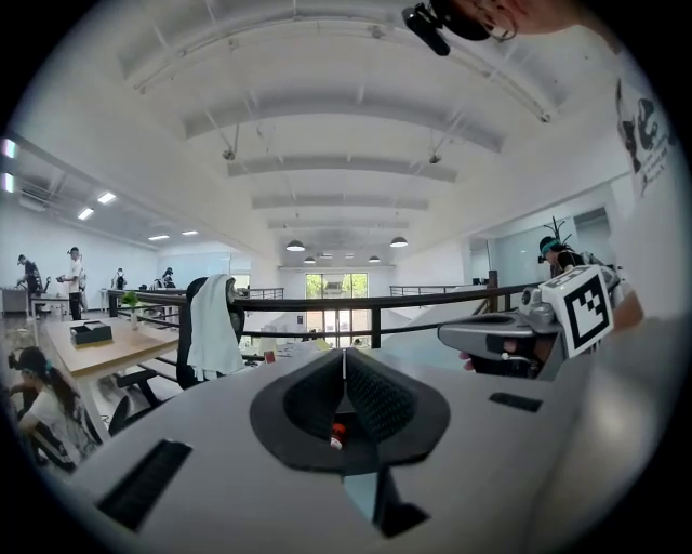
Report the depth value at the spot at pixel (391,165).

Approx. 3.37 m

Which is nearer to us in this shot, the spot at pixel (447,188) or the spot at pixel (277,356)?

The spot at pixel (277,356)

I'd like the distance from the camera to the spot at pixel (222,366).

Approx. 0.64 m

